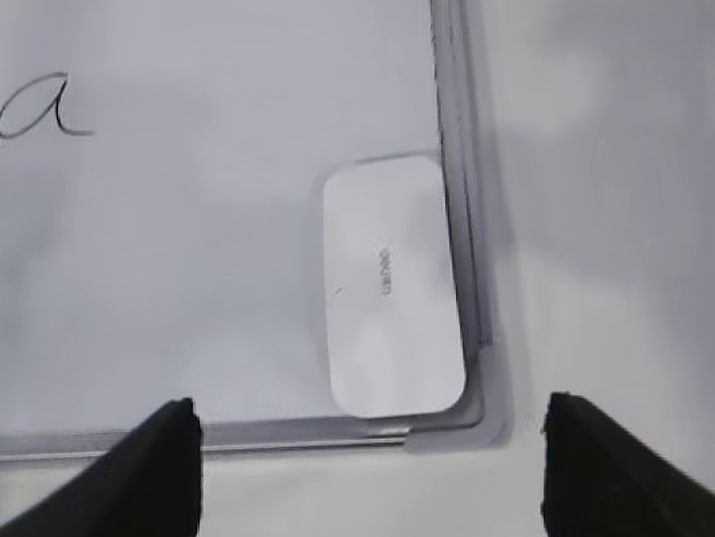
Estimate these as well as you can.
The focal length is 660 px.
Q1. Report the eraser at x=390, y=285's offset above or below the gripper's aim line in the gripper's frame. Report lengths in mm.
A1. Move 48mm down.

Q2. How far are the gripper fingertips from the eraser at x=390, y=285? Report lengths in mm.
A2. The eraser at x=390, y=285 is 189mm away.

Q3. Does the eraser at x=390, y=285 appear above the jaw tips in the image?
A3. Yes.

